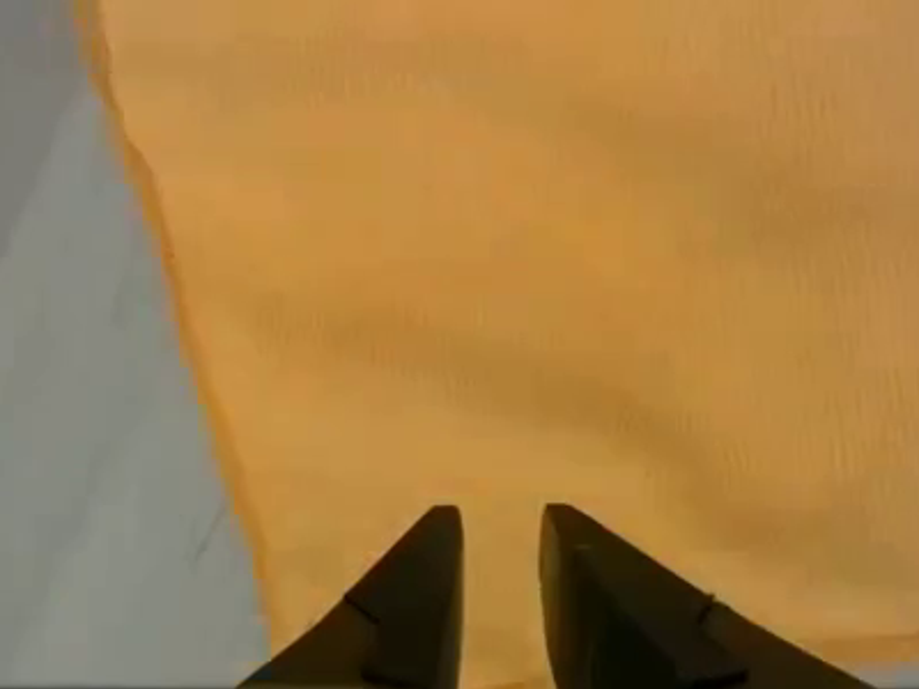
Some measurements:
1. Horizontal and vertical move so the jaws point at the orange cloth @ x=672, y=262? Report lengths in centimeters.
Right: 4.0cm and up: 3.4cm.
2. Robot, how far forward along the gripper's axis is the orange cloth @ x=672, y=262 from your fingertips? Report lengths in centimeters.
5.8cm.
